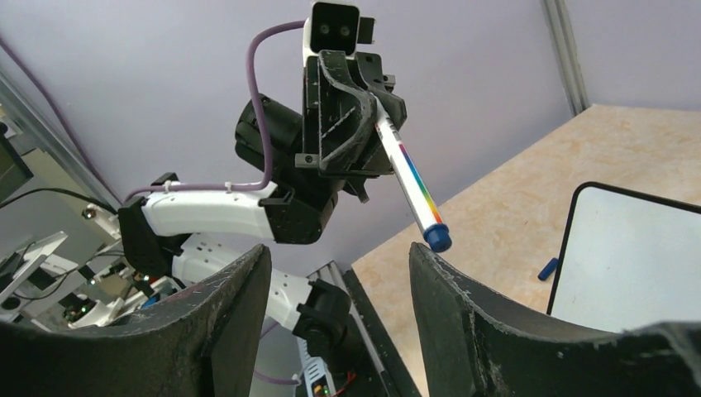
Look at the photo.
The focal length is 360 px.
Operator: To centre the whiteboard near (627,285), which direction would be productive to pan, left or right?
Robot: right
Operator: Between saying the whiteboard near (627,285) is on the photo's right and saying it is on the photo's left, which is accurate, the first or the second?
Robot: the first
